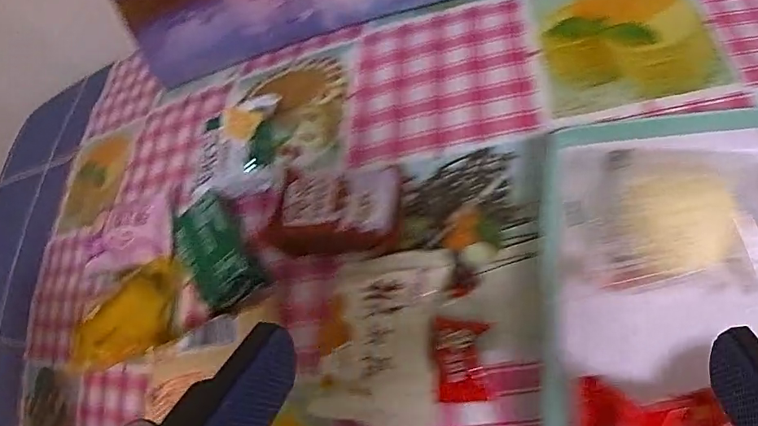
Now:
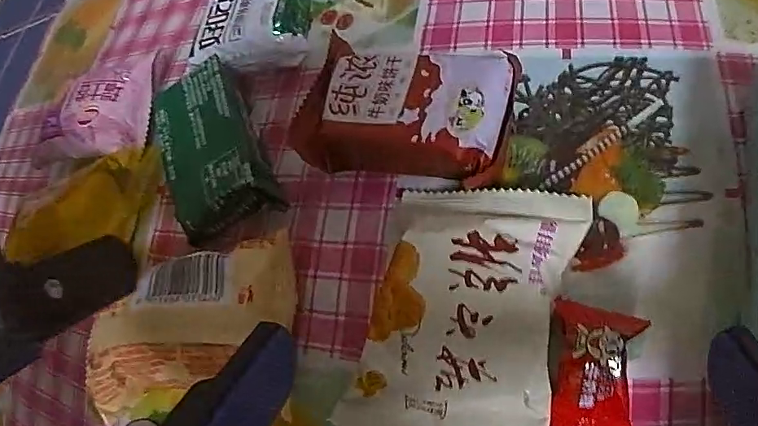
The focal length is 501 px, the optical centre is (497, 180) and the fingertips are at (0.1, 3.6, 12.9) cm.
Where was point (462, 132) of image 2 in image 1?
[362, 222]
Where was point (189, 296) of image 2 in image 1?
[213, 343]
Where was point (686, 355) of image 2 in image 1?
[528, 344]
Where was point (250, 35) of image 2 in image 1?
[233, 171]
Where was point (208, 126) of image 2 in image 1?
[214, 237]
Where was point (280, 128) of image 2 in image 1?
[262, 234]
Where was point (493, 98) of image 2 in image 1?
[380, 197]
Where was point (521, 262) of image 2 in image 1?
[406, 295]
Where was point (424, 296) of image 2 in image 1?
[351, 324]
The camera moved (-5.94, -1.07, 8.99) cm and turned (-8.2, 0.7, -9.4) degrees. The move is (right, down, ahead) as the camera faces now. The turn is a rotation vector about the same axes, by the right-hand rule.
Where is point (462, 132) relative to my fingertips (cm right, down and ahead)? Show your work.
Match in image 1: (362, 222)
Lens distortion: small
Without the rotation = (362, 222) rotated by (8.2, -0.7, 9.4) degrees = (356, 127)
Disparity in x = 356 - 462 = -106 px
Pixels from centre = 356 - 497 = -141 px
Depth = (focal length * move right - pixels from centre * move ahead) / disparity = (501 * (-5.94) - (-141) * 8.99) / (-106) = (-2975.94 - (-1267.59)) / (-106) = -1708.35 / (-106) = 16.1 cm
Right of the camera = (x - centre x) * depth / focal length = (462 - 497) * 16.1 / 501 = -1.1 cm
Down from the camera = (y - centre y) * depth / focal length = (132 - 180) * 16.1 / 501 = -1.5 cm
From the fingertips = (right, down, depth) - fingertips = (-1.1, -1.5, 16.1) - (0.1, 3.6, 12.9) = (-1.2, -5.1, 3.2) cm
Would closing now pinch that exact spot? no
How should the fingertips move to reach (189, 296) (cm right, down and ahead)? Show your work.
Match in image 1: (213, 343)
Lens distortion: too large to triangulate
Depth by eye ~ 14.0 cm
Right of the camera ~ -10.2 cm
Down from the camera ~ 3.8 cm
From the fingertips = (right, down, depth) - fingertips = (-10.2, 3.8, 14.0) - (0.1, 3.6, 12.9) = (-10.3, 0.2, 1.1) cm
Would closing now pinch that exact spot? no
